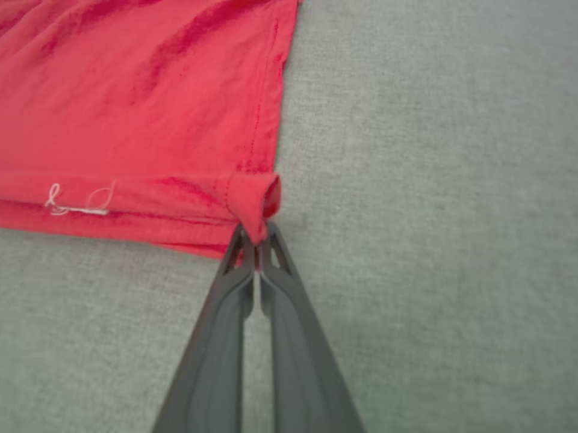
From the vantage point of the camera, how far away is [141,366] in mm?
118

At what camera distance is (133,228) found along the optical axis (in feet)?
0.442

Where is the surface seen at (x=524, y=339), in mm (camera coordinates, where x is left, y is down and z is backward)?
(-90, 47, -121)

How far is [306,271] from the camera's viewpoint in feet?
0.433

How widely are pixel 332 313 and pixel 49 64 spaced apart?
0.265 metres

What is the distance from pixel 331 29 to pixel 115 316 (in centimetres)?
22.4

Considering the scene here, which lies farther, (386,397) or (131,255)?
(131,255)

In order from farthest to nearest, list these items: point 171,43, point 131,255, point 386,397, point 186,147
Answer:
point 171,43 → point 186,147 → point 131,255 → point 386,397

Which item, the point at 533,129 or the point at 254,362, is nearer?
the point at 254,362

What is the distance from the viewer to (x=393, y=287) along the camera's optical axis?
0.129m

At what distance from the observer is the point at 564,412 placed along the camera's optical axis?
0.111 m

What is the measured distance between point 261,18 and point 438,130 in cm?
14.3

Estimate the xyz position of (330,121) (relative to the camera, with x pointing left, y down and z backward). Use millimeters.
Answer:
(-23, -53, -168)

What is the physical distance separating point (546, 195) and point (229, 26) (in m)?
0.213

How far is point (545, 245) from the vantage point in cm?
13.7

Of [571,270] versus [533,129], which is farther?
[533,129]

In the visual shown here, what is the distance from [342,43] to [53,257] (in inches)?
8.55

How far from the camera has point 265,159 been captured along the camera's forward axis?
0.500ft

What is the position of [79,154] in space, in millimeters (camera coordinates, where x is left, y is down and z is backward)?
(125, -37, -163)

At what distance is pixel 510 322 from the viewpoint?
12.4cm

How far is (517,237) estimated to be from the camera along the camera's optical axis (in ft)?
0.453

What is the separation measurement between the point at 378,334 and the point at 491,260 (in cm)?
5.9

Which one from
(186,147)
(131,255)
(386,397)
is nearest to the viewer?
(386,397)
